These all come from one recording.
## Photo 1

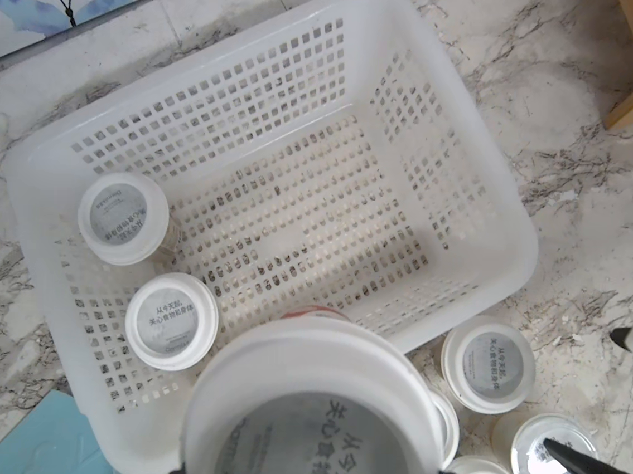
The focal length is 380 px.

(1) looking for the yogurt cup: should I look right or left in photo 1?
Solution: left
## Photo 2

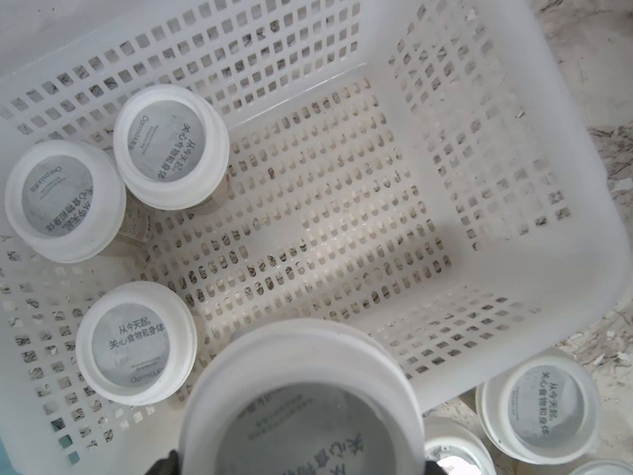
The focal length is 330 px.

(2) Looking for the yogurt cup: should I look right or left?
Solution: left
